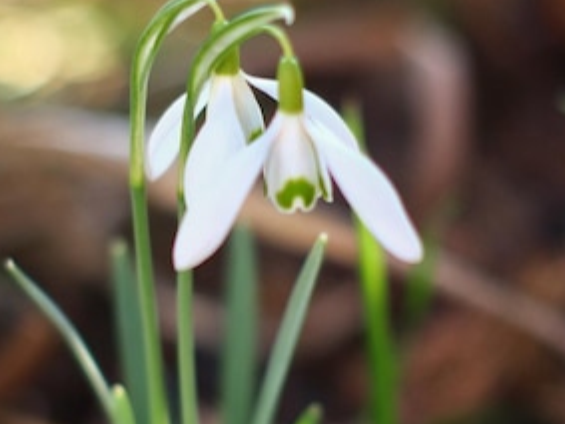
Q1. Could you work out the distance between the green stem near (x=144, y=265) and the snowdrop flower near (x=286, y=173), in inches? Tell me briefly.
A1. My estimate is 1.2 in.

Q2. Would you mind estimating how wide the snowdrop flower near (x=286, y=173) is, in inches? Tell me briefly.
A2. Probably around 0.9 in.

